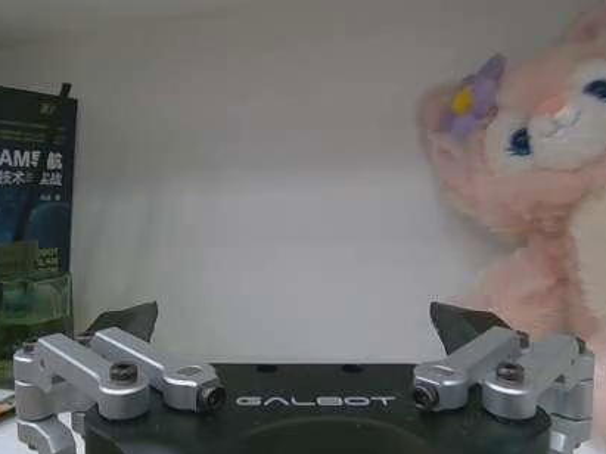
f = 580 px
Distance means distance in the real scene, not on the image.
direct distance pixel column 376, row 114–pixel column 447, row 34 = 8.9 cm
real distance pixel column 245, row 93 to pixel column 300, row 46 = 6.9 cm
range to pixel column 376, row 114 = 51.0 cm
camera range to pixel column 133, row 80 = 58.8 cm
depth to pixel column 447, row 34 = 48.6 cm
